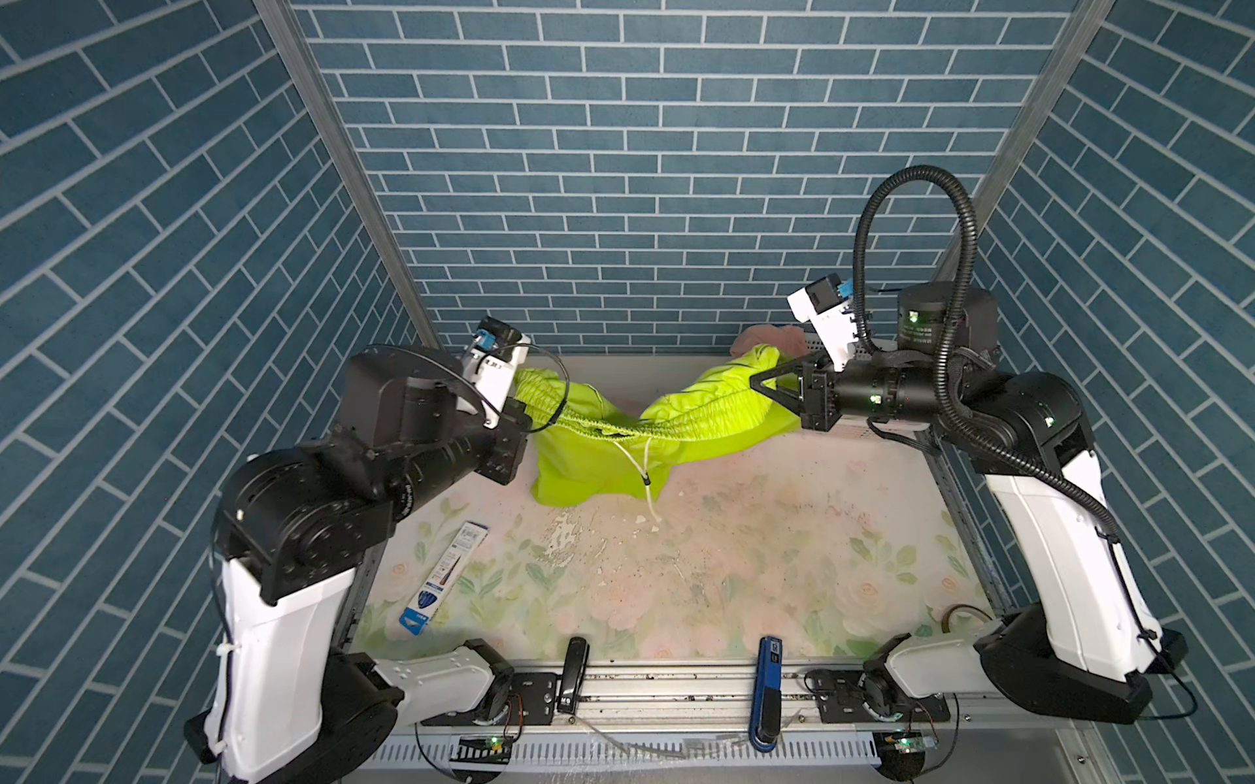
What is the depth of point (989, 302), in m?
0.381
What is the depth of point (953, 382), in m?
0.397
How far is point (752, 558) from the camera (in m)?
0.905
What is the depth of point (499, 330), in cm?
41.8
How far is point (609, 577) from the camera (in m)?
0.883
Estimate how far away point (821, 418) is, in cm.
47.2
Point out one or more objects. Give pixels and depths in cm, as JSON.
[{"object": "blue black handheld device", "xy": [767, 692], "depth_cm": 74.1}]
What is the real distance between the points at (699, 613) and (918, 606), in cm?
38.8
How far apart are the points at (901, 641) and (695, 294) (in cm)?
78.0
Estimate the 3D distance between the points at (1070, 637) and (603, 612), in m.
0.644
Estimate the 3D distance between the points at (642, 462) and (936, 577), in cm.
64.2
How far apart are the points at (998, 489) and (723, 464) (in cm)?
66.8
